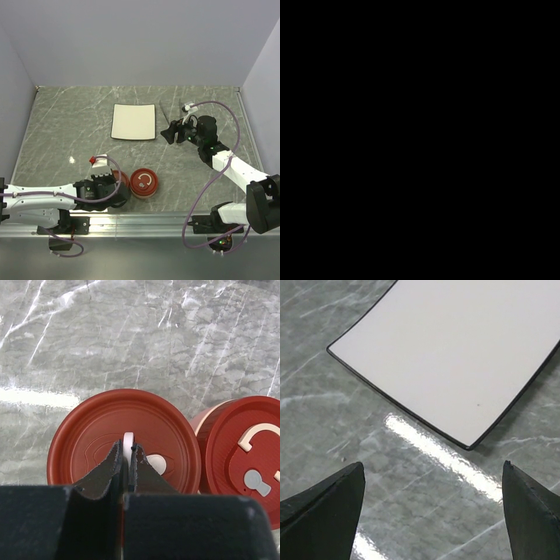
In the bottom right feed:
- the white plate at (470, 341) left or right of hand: Right
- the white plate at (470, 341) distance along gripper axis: 0.208 m
